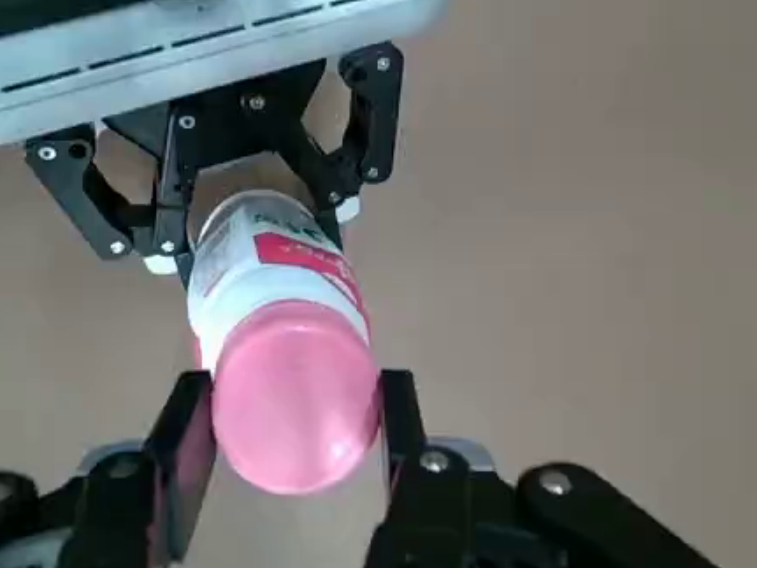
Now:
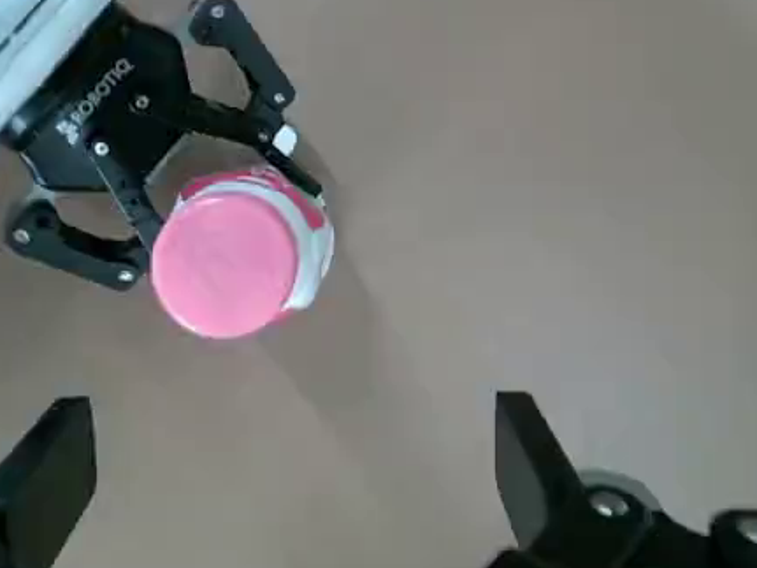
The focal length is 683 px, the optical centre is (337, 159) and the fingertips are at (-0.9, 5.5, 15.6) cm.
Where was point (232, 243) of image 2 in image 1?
[321, 388]
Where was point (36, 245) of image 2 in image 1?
[51, 167]
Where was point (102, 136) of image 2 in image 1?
[197, 111]
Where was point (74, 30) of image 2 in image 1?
[307, 55]
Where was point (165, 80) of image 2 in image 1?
[291, 95]
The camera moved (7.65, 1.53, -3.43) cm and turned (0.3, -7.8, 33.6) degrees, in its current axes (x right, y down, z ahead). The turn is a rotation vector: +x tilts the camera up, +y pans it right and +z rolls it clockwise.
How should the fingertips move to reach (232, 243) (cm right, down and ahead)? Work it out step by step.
In image 1: (321, 388)
Lens distortion: small
Without the rotation = (321, 388) rotated by (-0.3, 7.8, -33.6) degrees = (543, 339)
Shift in x = 543 - 232 = 311 px
Pixels from centre = 543 - 337 = 206 px
Depth = (focal length × move right - pixels from centre × move ahead) / shift = (683 × 7.65 - 206 × (-3.43)) / 311 = (5224.95 - (-706.58)) / 311 = 5931.53 / 311 = 19.1 cm
Right of the camera = (x - centre x) × depth / focal length = (232 - 337) × 19.1 / 683 = -2.9 cm
Down from the camera = (y - centre y) × depth / focal length = (243 - 159) × 19.1 / 683 = 2.3 cm
From the fingertips = (right, down, depth) - fingertips = (-2.9, 2.3, 19.1) - (-0.9, 5.5, 15.6) = (-2.0, -3.2, 3.5) cm
If I closed now, would that point be between the fingertips? no
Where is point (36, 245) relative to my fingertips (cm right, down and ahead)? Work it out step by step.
In image 1: (51, 167)
Lens distortion: small
Without the rotation = (51, 167) rotated by (-0.3, 7.8, -33.6) degrees = (200, 295)
Shift in x = 200 - 36 = 164 px
Pixels from centre = 200 - 337 = -137 px
Depth = (focal length × move right - pixels from centre × move ahead) / shift = (683 × 7.65 - (-137) × (-3.43)) / 164 = (5224.95 - 469.91) / 164 = 4755.04 / 164 = 29.0 cm
Right of the camera = (x - centre x) × depth / focal length = (36 - 337) × 29.0 / 683 = -12.8 cm
Down from the camera = (y - centre y) × depth / focal length = (245 - 159) × 29.0 / 683 = 3.7 cm
From the fingertips = (right, down, depth) - fingertips = (-12.8, 3.7, 29.0) - (-0.9, 5.5, 15.6) = (-11.9, -1.8, 13.4) cm
If I closed now, would that point be between the fingertips? no
